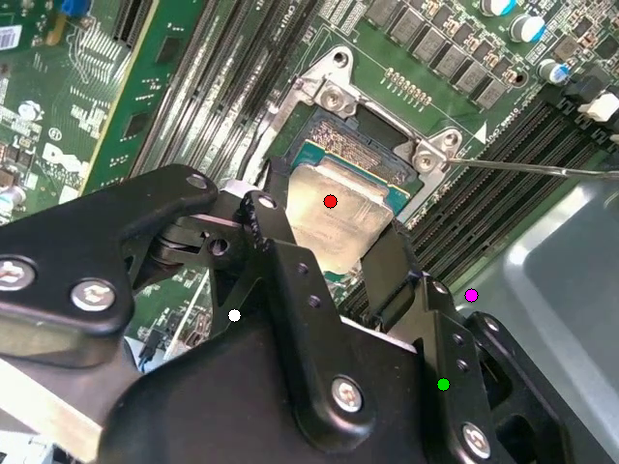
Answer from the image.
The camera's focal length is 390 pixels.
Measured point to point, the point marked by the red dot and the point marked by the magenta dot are 0.103 metres apart.
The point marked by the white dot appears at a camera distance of 0.093 metres.
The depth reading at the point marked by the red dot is 0.141 metres.
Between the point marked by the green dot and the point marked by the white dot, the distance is 0.049 metres.
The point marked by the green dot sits 0.076 metres from the camera.
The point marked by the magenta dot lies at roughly 0.196 metres from the camera.
